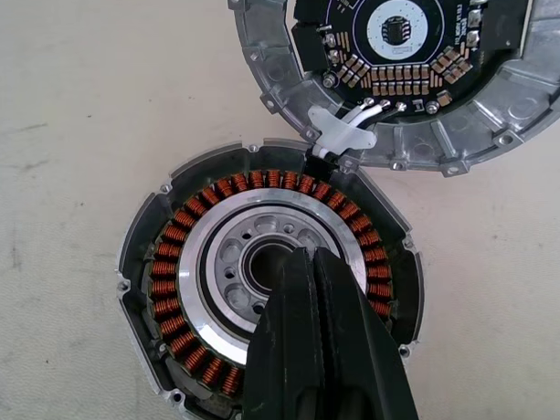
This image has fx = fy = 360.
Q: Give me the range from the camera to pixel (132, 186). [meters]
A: around 0.148 meters
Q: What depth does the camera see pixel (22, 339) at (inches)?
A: around 4.5 inches
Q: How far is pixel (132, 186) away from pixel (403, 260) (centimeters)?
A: around 10.9 centimeters
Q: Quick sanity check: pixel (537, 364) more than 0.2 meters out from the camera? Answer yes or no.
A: no
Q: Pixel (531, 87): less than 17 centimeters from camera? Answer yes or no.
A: yes
